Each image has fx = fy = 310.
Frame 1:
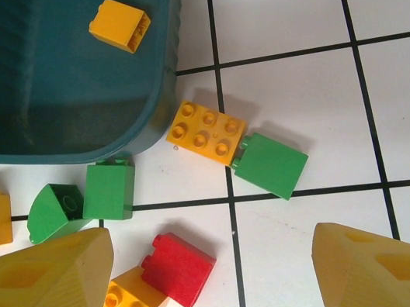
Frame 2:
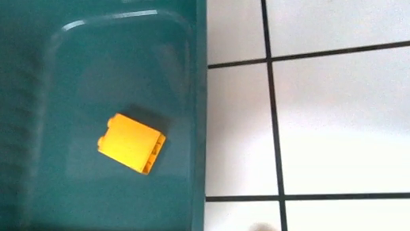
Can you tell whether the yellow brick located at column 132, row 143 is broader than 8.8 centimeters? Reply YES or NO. NO
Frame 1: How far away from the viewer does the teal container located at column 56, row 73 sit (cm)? 26 centimeters
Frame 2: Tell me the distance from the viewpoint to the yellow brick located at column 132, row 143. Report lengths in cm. 22 centimeters
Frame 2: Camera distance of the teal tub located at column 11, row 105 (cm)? 24 centimeters
